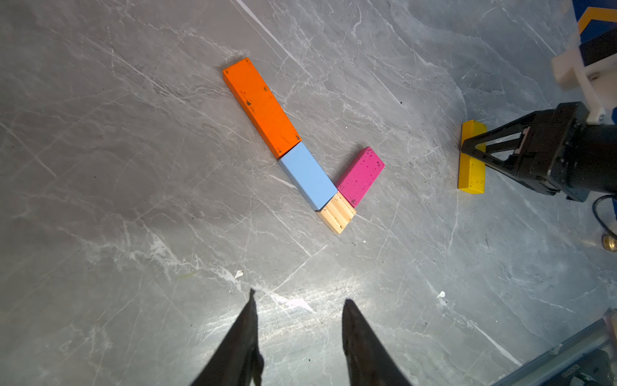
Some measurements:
how big is the pink block located at <360, 175> lengthwise
I need it in inches. Answer in JSON.
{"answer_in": 2.4}

will need to grip the pink block located at <360, 175>, how wide is it
I need it in inches. Answer in JSON.
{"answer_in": 1.3}

How far away from the viewer does the orange block located at <262, 106> sit? I need it in inches. Answer in JSON.
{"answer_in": 8.0}

